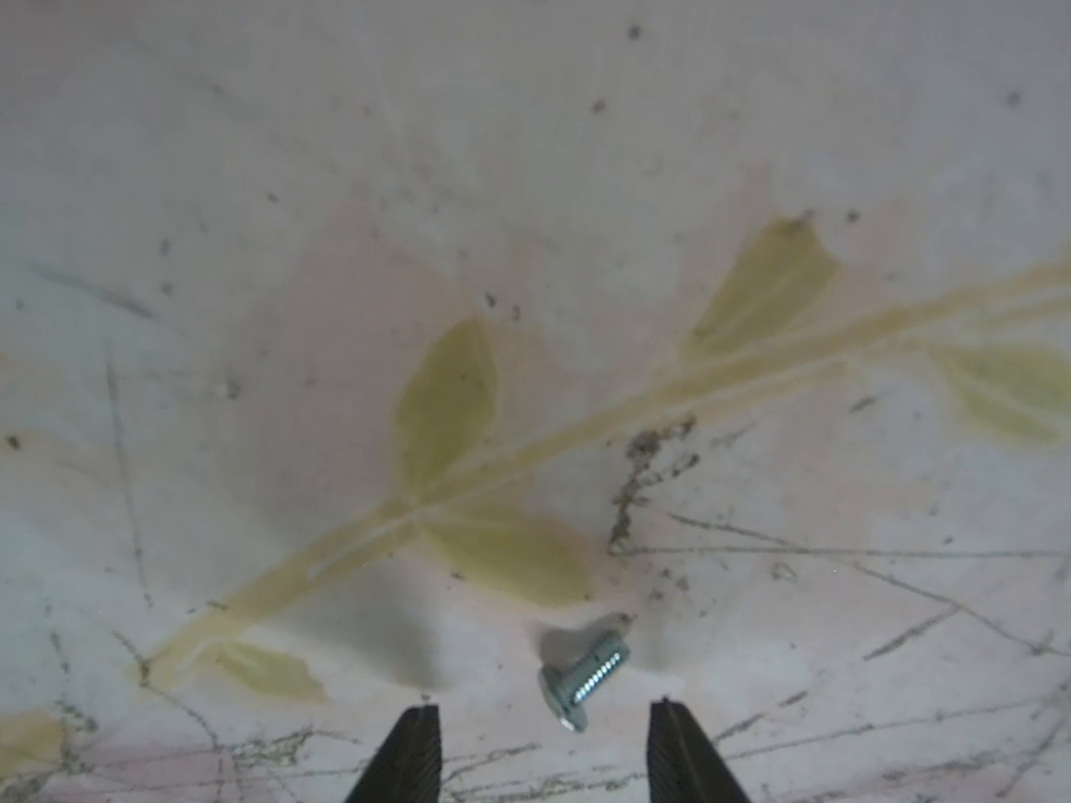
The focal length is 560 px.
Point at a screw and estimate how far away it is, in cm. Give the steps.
Pixel: (568, 685)
Edges: (555, 713), (601, 635)
Apparent span = √((601 − 555)² + (713 − 635)²) = 91 px
Actual span ≈ 1.7 cm
Depth = focal length × actual span / apparent span = 560 × 1.7 / 91 = 10.5 cm
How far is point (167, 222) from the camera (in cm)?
6.7
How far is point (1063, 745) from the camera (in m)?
0.123
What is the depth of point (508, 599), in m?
0.096
